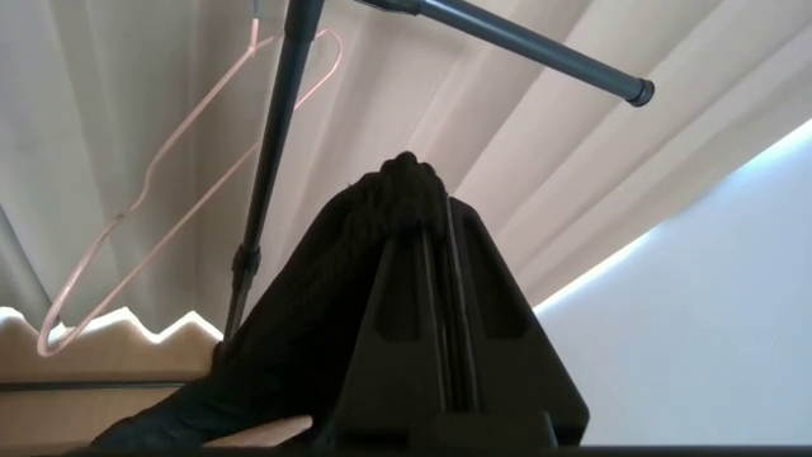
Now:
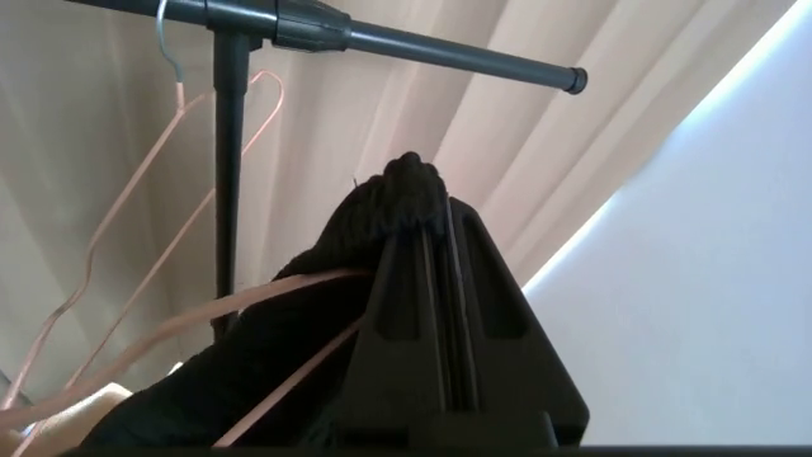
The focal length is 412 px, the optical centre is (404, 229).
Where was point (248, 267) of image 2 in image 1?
[277, 226]
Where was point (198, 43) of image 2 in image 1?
out of view
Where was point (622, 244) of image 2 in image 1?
[653, 280]
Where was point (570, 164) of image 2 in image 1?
[615, 187]
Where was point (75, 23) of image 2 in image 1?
out of view
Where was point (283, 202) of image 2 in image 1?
[323, 169]
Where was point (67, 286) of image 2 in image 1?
[110, 209]
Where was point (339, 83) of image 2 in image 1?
[400, 60]
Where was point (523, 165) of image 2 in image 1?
[567, 179]
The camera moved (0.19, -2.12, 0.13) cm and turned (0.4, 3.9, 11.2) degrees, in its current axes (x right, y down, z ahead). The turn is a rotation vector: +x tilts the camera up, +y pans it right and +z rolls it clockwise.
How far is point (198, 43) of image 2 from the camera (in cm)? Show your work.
Match in image 1: out of view, so can't triangulate
Estimated depth ≈ 49.2 cm
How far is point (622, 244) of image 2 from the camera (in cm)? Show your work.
Match in image 1: (653, 280)
Lens distortion: small
With the camera's turn undone = (653, 280) rotated by (-0.4, -3.9, -11.2) degrees = (622, 236)
Parallax in y = 236 − 244 = -8 px, too small to triangulate
Estimated depth ≈ 111.8 cm
